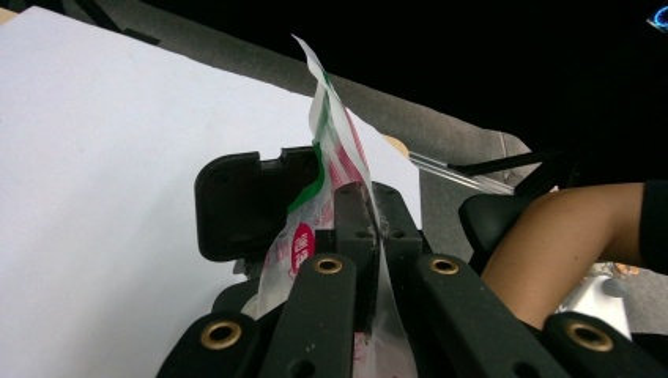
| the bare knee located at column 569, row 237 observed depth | 35 centimeters |
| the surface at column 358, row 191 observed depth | 12 centimeters |
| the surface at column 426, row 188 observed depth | 133 centimeters |
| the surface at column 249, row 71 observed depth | 138 centimeters |
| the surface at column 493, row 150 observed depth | 162 centimeters |
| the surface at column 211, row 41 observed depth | 141 centimeters |
